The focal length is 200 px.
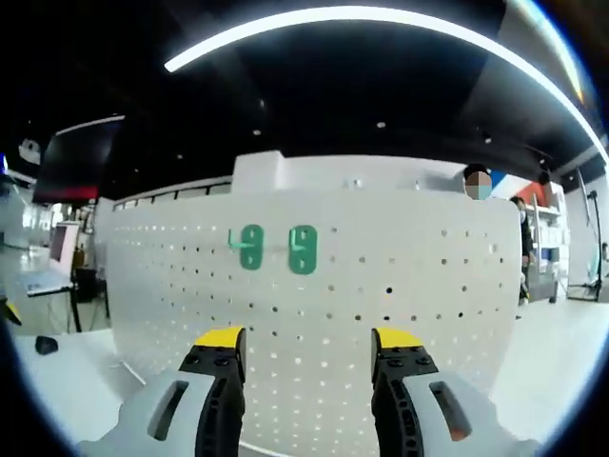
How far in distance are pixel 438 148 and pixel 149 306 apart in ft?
10.223

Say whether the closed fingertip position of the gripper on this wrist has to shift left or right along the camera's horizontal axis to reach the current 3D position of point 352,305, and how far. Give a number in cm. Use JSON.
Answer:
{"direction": "right", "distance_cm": 2.8}

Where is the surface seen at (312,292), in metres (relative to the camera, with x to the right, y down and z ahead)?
(0.004, 0.051, 0.175)

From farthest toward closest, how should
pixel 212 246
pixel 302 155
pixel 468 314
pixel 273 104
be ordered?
1. pixel 302 155
2. pixel 273 104
3. pixel 212 246
4. pixel 468 314

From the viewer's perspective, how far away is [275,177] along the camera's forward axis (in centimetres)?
276.5

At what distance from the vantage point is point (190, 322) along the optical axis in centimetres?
20.4

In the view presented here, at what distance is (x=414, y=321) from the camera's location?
15.2 cm

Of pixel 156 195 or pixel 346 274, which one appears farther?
pixel 156 195

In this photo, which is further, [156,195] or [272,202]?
[156,195]

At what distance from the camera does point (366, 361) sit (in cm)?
15.7

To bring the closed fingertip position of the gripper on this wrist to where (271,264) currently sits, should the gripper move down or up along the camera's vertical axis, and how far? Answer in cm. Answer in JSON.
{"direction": "up", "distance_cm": 2.8}

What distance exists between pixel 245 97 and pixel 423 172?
247.5 centimetres

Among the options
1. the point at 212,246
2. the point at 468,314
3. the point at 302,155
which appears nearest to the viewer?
the point at 468,314

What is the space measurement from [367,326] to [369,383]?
6.6 cm

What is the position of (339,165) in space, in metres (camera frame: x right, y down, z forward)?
(0.453, -1.020, 2.772)

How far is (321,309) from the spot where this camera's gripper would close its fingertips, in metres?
0.046

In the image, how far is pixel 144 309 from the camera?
231 millimetres

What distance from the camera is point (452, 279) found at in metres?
0.147

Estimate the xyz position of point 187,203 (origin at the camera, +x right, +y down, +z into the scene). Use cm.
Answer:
(-15.3, -4.1, 22.2)

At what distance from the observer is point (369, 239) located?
16.9cm

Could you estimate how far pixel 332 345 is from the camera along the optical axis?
0.166 meters

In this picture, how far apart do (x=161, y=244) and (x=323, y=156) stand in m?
2.924

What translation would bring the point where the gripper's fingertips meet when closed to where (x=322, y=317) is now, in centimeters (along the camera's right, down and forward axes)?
(0.1, 1.8, 4.3)

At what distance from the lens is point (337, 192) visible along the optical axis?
0.591ft

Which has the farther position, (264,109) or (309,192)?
(264,109)

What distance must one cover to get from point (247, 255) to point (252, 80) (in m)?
2.054

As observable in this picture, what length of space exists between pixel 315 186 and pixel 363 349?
278.8 centimetres
